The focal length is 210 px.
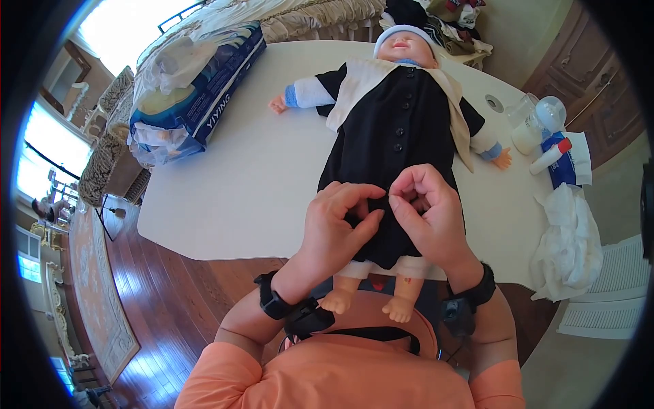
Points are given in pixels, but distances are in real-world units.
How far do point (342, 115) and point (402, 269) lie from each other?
24.9cm

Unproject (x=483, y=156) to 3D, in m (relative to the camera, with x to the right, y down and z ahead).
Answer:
(0.265, -0.099, 0.302)

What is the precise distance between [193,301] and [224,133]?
113.4 cm

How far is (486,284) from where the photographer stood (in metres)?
0.182

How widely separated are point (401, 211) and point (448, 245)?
5.7 centimetres

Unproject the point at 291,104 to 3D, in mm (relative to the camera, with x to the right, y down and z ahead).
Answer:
(-80, -190, 334)

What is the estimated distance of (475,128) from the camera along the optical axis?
277 mm

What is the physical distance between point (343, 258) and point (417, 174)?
0.109 metres

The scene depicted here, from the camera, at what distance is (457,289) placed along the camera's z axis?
19.9 centimetres

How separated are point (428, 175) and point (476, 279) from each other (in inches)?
4.95

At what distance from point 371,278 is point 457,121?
1.301 feet

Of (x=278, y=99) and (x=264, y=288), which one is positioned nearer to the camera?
(x=264, y=288)

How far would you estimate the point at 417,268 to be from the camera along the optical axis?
23.9cm

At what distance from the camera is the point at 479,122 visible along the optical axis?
0.911ft

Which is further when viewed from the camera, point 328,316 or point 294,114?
point 294,114

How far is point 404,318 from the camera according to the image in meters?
0.224

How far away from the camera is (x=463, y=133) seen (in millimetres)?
282

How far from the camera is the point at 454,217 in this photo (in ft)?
0.567

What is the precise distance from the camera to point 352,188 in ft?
0.657

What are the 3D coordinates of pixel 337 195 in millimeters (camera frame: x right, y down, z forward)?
(0, -14, 196)
